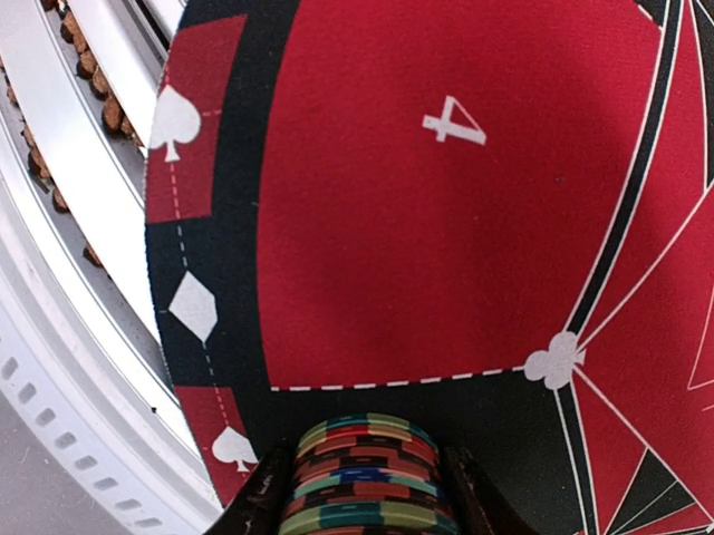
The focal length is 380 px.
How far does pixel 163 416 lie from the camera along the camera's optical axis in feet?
0.299

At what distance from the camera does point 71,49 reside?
0.223 feet

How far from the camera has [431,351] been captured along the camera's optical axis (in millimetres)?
82

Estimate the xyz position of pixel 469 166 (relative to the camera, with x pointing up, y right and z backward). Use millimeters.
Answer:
(19, 21, -72)

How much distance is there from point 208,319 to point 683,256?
0.121 m

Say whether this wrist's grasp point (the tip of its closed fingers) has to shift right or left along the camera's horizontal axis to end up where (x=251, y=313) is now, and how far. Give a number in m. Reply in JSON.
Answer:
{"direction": "left", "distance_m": 0.026}

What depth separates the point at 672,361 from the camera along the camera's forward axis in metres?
0.084

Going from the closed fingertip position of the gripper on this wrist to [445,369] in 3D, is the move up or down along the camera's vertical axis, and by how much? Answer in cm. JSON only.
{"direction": "up", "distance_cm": 3.0}

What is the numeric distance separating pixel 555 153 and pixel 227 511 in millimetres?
100

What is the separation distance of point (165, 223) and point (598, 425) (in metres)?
0.127

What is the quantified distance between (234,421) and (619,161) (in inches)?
4.44

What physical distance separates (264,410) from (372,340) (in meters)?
0.033

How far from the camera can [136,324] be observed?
85 millimetres

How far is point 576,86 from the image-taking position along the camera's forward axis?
0.218 feet

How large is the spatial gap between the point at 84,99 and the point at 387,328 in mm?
93

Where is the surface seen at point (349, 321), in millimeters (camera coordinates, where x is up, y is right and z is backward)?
(-12, -3, -81)

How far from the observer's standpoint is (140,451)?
96 millimetres

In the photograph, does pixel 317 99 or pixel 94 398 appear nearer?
pixel 317 99

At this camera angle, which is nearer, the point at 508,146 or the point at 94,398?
the point at 508,146

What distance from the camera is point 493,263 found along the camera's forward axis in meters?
0.077

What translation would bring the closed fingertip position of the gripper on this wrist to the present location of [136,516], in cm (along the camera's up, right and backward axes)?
(-4.3, -8.9, -1.4)

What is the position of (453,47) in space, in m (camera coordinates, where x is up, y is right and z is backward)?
(0.043, 0.018, -0.065)

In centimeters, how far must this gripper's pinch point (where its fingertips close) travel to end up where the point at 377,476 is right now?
3.1

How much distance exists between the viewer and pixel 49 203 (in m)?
0.077
